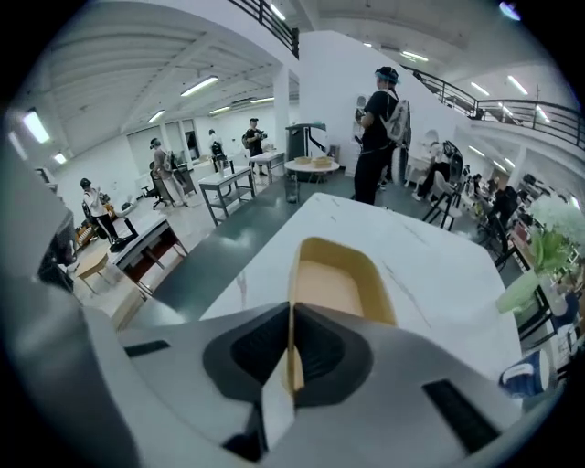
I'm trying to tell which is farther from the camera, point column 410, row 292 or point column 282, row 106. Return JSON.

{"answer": "point column 282, row 106"}

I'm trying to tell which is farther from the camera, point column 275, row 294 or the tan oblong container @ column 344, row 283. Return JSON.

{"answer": "point column 275, row 294"}

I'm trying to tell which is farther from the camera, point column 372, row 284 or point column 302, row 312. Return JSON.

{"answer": "point column 372, row 284"}

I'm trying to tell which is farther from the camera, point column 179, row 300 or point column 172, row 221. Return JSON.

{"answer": "point column 172, row 221"}

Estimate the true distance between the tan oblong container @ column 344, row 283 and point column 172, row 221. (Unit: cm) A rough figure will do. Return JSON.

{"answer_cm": 299}

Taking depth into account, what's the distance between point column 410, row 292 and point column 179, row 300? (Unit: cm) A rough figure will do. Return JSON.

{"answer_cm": 141}

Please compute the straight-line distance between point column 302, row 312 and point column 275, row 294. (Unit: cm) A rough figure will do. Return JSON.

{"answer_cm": 12}

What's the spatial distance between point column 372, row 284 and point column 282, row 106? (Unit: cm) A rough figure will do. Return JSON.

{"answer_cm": 327}

